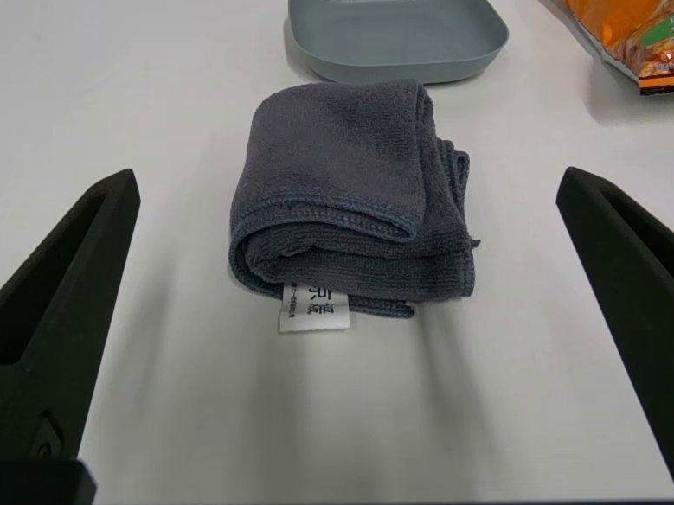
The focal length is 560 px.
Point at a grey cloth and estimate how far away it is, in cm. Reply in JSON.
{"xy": [349, 194], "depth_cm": 19.5}
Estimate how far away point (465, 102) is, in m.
0.323
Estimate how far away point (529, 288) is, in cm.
22.0
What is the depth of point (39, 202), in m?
0.266
